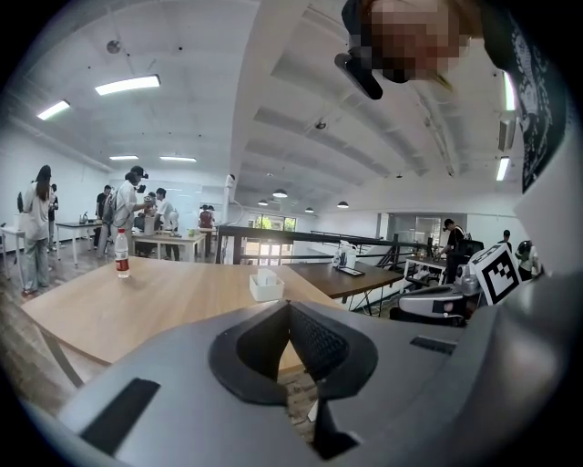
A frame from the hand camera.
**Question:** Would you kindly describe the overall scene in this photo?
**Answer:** The photo shows a large, bright indoor room with white walls, ceiling lights and several tables, seen from behind a grey gripper with dark jaws. A light wooden table with a few items on it is in front, and several people are standing around the room in the background. A person with a blurred face is leaning in at the top right.

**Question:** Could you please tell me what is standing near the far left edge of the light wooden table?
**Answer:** It is a clear plastic bottle with a red label and a white cap.

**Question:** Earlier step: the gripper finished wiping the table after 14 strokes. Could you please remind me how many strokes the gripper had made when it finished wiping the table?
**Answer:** The gripper had made 14 strokes when it finished wiping the table.

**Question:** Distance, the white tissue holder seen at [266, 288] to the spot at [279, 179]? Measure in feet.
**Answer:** 19.8

